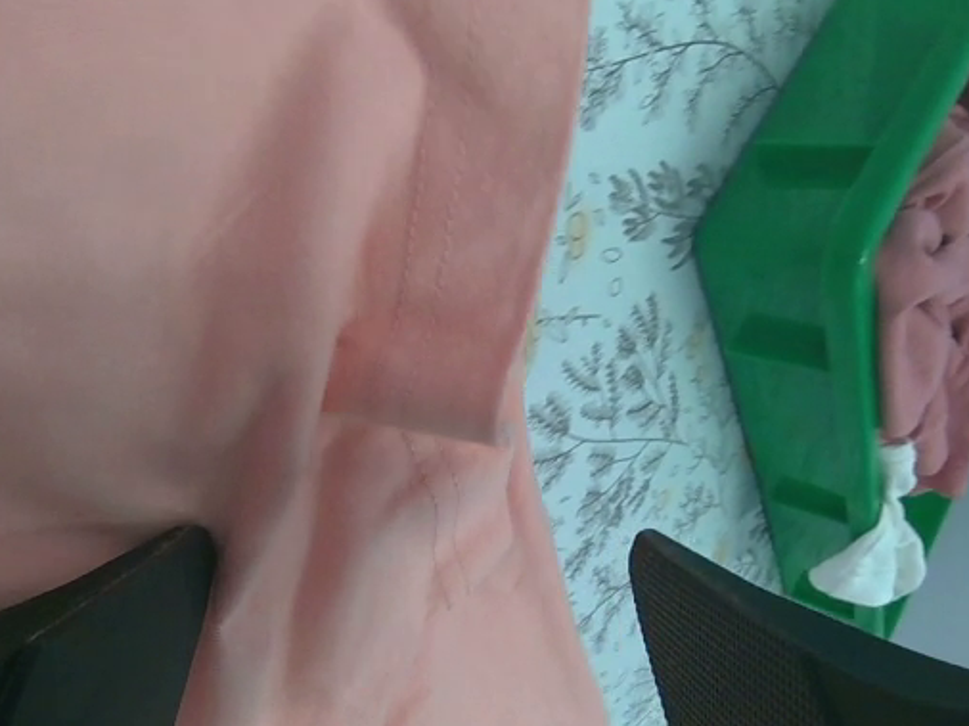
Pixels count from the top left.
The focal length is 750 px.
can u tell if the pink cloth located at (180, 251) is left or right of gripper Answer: Left.
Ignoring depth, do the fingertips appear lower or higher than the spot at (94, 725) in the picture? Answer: Higher.
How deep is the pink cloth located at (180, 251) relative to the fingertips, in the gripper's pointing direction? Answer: 1.1 inches.
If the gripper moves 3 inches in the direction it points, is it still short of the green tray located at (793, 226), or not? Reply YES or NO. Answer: YES.
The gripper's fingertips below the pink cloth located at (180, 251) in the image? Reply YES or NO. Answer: YES.
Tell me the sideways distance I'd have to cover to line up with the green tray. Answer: Right by 4.8 inches.
